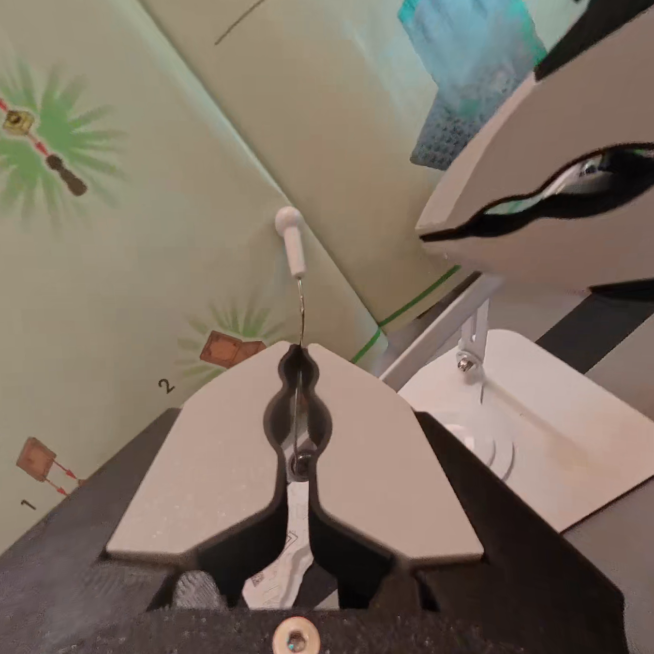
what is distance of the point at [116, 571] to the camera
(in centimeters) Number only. 5.4
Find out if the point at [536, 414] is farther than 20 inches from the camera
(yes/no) No
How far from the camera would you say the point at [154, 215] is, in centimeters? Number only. 12.4
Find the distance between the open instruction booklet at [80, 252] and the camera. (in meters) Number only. 0.118
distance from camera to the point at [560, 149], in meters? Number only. 0.108
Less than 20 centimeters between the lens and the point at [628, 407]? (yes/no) No
